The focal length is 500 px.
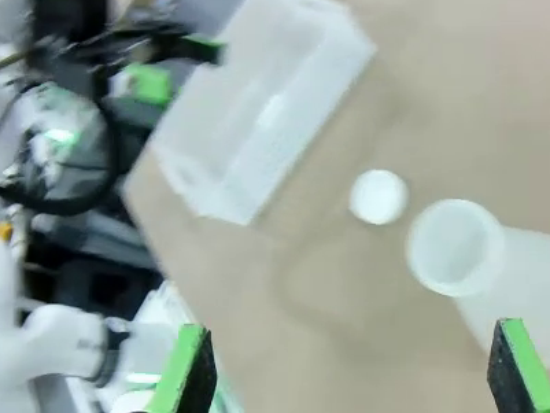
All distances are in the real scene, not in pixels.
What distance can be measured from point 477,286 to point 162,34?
1.106ft

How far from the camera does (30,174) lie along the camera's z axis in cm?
189.5

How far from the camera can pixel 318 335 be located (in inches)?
18.81

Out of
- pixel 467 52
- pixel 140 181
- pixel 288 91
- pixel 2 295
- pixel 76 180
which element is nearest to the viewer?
pixel 467 52

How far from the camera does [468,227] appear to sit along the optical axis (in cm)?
22.9

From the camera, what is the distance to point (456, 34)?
0.48 metres

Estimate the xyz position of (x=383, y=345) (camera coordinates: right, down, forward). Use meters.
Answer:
(0.096, 0.125, 0.425)

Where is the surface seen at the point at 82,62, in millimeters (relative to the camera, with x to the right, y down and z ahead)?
(-151, -110, 353)

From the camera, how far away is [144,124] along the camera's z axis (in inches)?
88.86

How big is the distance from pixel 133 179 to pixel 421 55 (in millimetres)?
573

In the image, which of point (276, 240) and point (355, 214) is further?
point (276, 240)

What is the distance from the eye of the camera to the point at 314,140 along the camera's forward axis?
1.888 feet

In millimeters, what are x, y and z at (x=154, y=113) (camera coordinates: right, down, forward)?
(-553, -419, 2175)

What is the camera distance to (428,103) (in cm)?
47.7

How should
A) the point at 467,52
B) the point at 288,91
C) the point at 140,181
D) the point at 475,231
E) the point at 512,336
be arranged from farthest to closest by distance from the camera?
the point at 140,181 > the point at 288,91 > the point at 467,52 > the point at 475,231 > the point at 512,336

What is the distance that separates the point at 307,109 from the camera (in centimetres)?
55.5

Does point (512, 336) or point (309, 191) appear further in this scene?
point (309, 191)

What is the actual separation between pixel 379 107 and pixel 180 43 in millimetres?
227

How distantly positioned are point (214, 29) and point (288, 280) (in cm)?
271.1

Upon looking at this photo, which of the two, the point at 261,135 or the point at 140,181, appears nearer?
the point at 261,135

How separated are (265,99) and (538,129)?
386 mm

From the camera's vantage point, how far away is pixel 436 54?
0.49 m

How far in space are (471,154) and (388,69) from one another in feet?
0.53
